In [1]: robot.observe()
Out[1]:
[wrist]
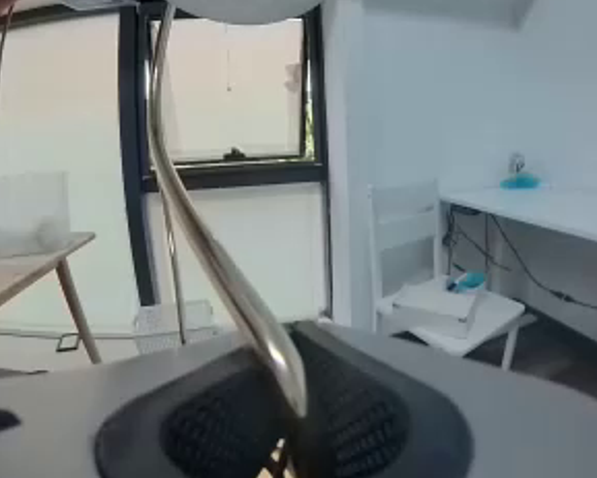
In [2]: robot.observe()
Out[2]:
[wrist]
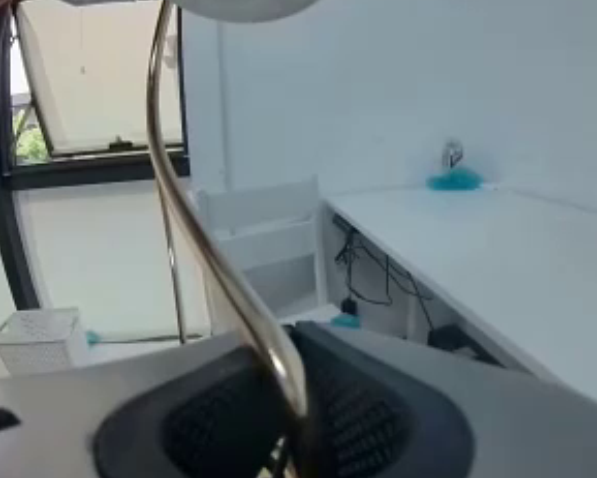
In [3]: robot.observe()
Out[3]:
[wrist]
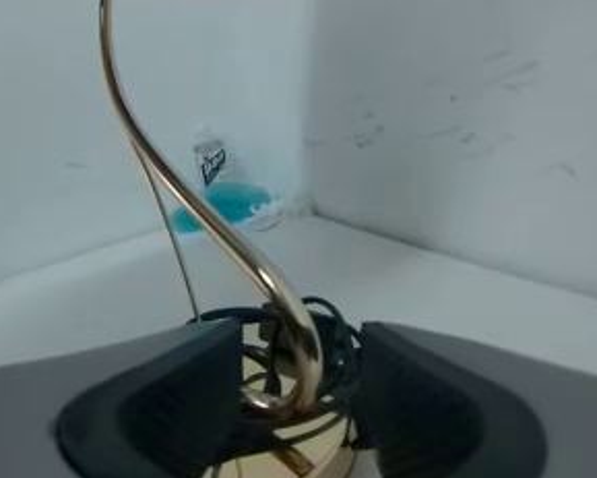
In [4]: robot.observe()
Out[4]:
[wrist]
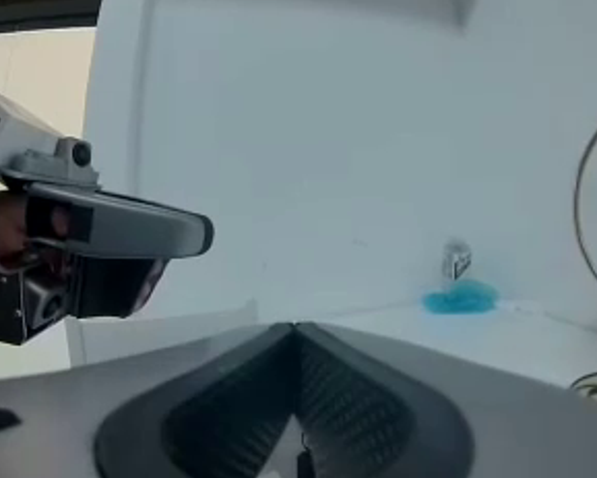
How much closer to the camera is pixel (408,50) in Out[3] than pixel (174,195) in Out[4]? 0.41 meters
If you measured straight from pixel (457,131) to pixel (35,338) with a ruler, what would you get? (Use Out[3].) 0.50 meters
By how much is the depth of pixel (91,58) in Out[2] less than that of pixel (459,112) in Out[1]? 0.24 meters
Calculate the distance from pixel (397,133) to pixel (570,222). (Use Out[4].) 0.46 meters
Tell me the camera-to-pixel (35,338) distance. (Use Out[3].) 0.30 meters
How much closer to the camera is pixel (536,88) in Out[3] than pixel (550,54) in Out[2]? 0.47 meters
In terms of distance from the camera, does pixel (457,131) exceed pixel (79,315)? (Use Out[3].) no
